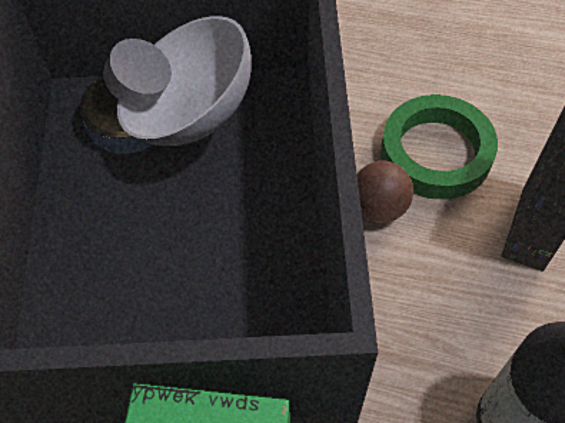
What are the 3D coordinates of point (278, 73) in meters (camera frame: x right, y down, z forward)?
(-0.005, -0.146, 0.779)

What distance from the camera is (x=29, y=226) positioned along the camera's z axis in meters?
0.676

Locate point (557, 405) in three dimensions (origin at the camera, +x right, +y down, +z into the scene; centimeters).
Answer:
(17.5, 12.4, 46.1)

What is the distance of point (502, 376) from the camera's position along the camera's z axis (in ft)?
1.701

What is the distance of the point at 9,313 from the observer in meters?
0.611

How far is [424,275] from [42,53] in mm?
441

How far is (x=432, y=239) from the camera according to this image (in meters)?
0.675

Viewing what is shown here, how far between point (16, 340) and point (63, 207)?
13.7 cm

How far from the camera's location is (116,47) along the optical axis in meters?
0.670

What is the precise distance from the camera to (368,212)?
2.141 ft

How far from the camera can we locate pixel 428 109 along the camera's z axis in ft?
2.383

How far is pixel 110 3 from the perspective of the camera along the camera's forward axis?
0.697 meters

